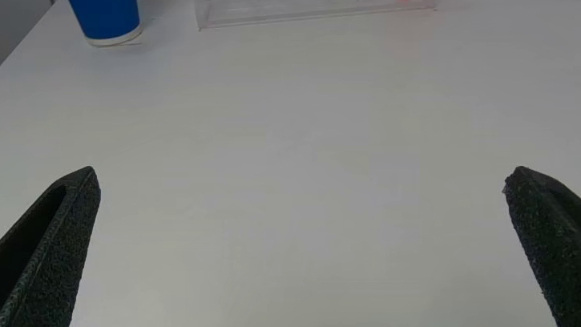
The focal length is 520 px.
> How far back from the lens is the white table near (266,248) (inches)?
Roughly 11.3 in
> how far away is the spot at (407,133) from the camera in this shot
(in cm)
Roughly 36.6 cm
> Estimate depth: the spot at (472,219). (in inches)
Roughly 11.6 in
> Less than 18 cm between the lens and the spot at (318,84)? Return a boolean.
False
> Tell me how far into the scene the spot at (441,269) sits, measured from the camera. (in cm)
Roughly 26.7 cm
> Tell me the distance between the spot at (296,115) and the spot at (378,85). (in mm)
Roughly 76 mm
